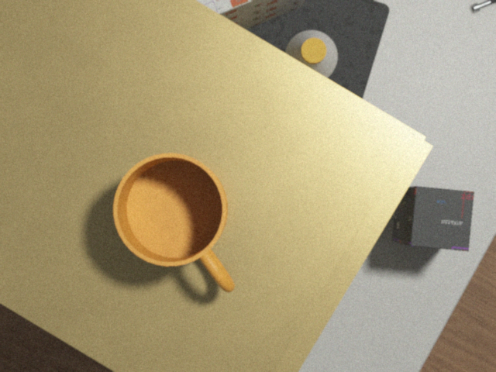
Tell me the distance from the camera to the box near [434, 218].

1.49 metres

Tell me the distance from the camera to the mug near [173, 213].

1.02 metres

Tell me the distance from the camera to pixel [408, 217].

1.53 metres

Tell me the distance from the camera to pixel [328, 333].

1.68 metres

Tell me the distance from the camera to pixel [303, 80].

1.03 metres

Tell me the distance from the camera to pixel [263, 204].

1.02 metres

How far is it from the mug near [173, 213] over to pixel [303, 80]?

0.15 metres

Check whether the distance from the camera to pixel [271, 194] exceeds 2.2 metres. Write 1 for yes and 0 for no.

0

